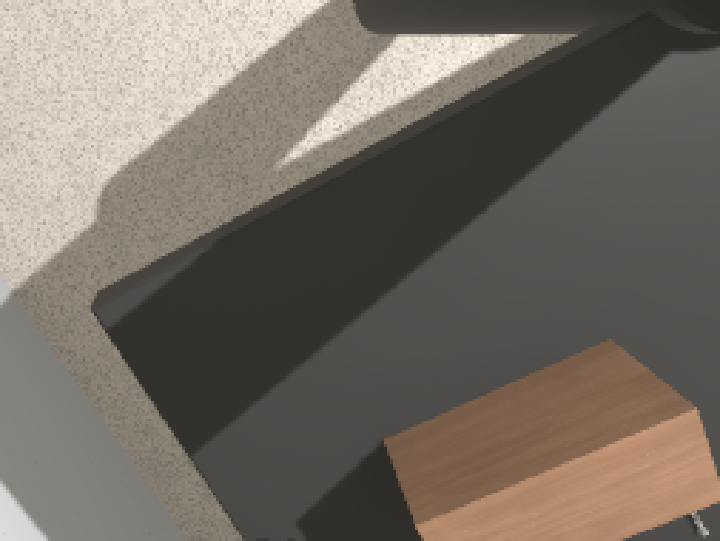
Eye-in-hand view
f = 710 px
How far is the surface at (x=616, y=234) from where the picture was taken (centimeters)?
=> 36.9 centimeters
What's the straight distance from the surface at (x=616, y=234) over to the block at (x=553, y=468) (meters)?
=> 0.120 meters
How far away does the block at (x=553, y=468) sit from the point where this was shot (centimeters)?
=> 31.6 centimeters
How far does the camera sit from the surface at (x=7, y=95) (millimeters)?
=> 939 millimeters
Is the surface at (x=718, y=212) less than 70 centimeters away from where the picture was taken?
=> Yes
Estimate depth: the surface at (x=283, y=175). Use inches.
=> 41.0 inches
